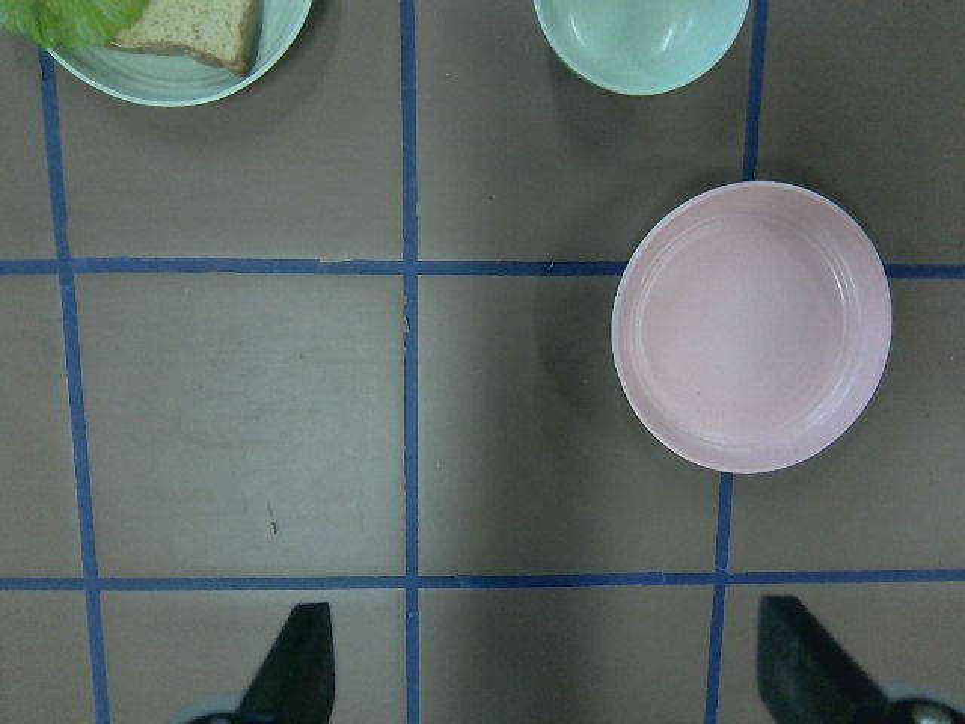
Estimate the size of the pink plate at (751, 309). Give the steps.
Real span ≈ 20.7 cm
Edge pixels: (751, 181), (751, 471)
Apparent span = 471 − 181 = 290 px
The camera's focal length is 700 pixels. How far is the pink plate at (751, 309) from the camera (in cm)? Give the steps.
Distance from the camera = focal length × real span / apparent span = 700 × 20.7 / 290 = 50.0 cm
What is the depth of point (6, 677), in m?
0.537
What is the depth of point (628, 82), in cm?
46.2
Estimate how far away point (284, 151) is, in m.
0.484
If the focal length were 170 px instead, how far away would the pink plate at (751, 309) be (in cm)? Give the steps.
Distance from the camera = focal length × real span / apparent span = 170 × 20.7 / 290 = 12.1 cm
